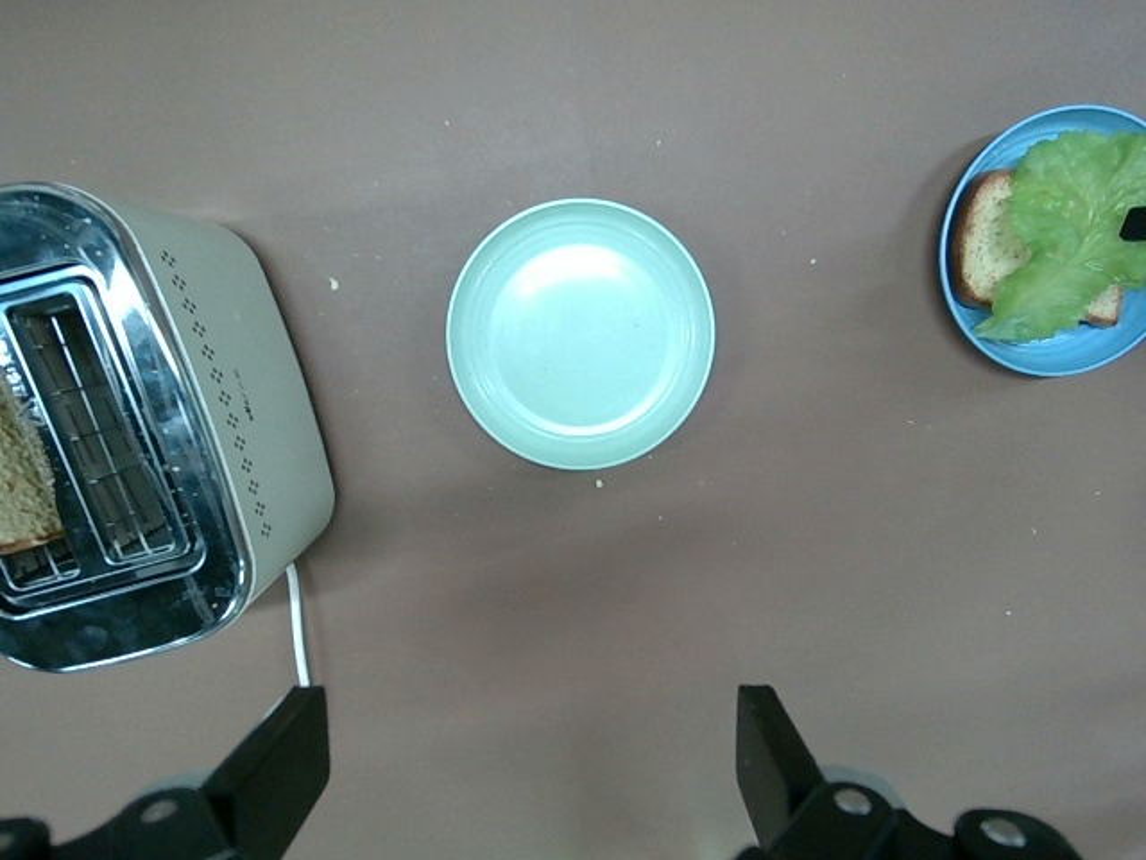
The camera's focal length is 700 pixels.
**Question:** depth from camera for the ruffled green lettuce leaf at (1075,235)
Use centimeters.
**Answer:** The range from the camera to the ruffled green lettuce leaf at (1075,235) is 49.9 cm.

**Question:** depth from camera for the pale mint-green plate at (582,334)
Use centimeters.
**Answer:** The range from the camera to the pale mint-green plate at (582,334) is 53.1 cm.

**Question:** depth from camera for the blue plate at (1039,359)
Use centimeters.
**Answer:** The range from the camera to the blue plate at (1039,359) is 54.2 cm.

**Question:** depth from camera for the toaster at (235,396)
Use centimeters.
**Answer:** The range from the camera to the toaster at (235,396) is 39.9 cm.

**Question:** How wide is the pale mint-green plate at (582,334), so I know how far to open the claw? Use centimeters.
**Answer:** The true width of the pale mint-green plate at (582,334) is 20.0 cm.

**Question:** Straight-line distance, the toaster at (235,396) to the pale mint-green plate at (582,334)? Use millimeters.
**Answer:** Between the toaster at (235,396) and the pale mint-green plate at (582,334), the distance is 247 mm.

